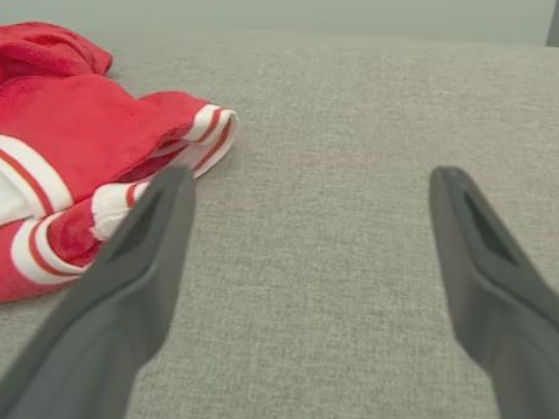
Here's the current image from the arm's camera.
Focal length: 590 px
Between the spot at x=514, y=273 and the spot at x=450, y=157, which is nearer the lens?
The spot at x=514, y=273
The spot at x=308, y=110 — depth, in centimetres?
About 33.0cm
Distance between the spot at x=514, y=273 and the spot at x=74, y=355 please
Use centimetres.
About 6.0cm
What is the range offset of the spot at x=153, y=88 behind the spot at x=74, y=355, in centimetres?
About 28.1cm
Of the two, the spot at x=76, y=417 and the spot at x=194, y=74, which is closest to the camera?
The spot at x=76, y=417
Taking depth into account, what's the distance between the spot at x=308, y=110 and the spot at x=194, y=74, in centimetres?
About 8.4cm
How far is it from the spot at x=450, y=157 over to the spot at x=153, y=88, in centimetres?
About 18.1cm
